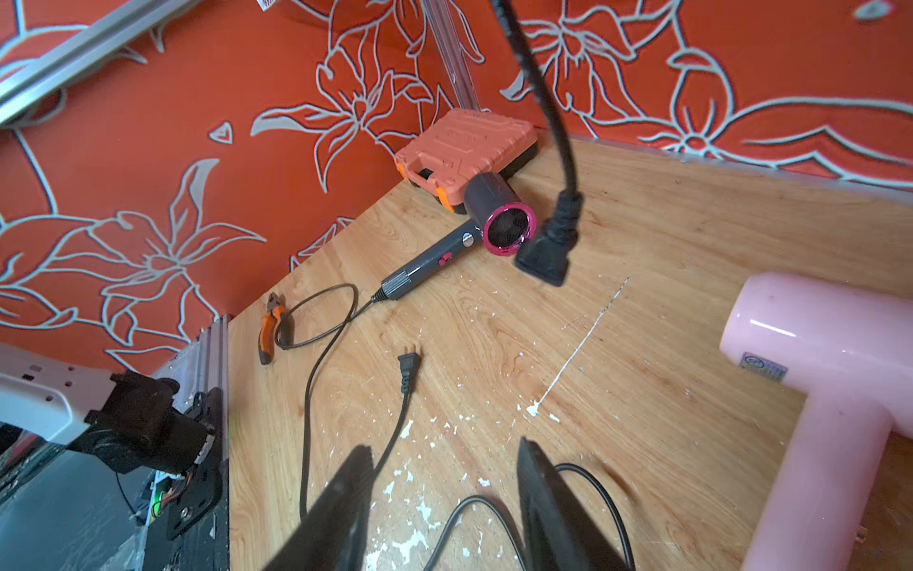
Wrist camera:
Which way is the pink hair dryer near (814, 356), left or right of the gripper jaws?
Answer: right
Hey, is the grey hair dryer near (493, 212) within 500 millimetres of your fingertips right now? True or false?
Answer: True
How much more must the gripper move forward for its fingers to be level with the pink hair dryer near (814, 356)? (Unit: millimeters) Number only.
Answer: 102
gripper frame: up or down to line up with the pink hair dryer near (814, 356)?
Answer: down
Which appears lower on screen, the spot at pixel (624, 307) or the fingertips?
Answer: The fingertips
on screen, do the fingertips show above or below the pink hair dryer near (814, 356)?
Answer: Below
